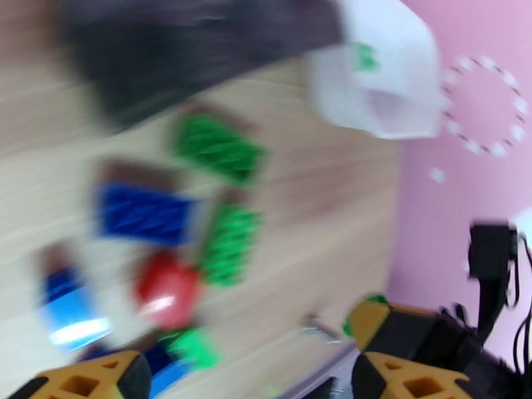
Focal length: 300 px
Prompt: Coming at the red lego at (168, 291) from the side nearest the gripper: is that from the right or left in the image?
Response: right

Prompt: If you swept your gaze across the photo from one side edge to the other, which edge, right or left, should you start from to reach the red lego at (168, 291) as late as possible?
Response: right

